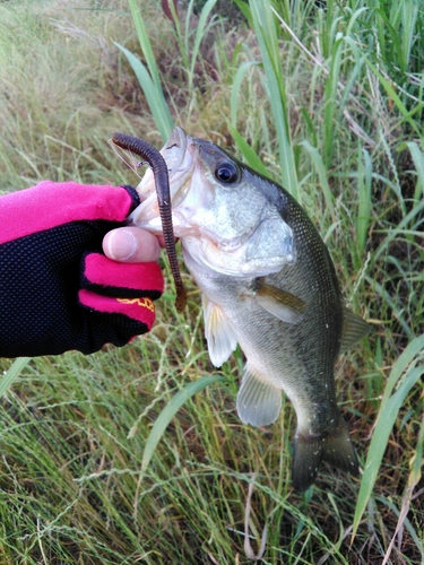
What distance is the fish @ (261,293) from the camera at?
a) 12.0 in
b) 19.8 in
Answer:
b)
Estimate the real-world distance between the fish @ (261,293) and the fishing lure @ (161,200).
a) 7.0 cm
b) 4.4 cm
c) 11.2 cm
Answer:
c)
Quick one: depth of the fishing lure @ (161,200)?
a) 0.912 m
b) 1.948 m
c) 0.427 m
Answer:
c)
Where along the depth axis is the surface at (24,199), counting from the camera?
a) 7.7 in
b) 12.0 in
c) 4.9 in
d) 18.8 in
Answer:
d)
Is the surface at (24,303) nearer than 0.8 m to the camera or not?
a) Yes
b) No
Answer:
a)
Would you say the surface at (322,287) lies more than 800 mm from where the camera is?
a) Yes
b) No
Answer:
b)
